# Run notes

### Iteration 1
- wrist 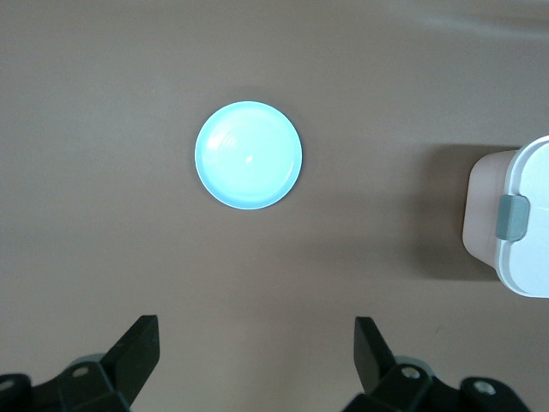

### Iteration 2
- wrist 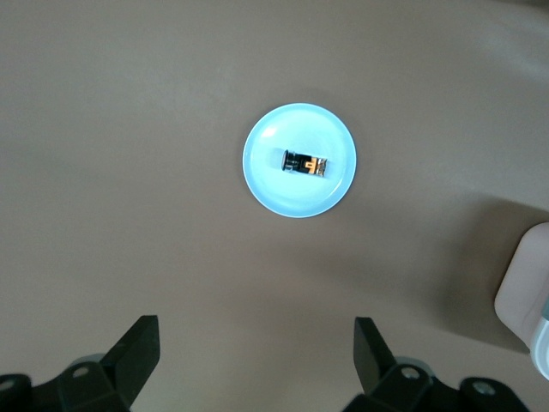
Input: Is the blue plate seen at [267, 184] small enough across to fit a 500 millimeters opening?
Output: Yes
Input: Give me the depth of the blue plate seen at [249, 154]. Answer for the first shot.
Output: Roughly 591 millimeters from the viewpoint.
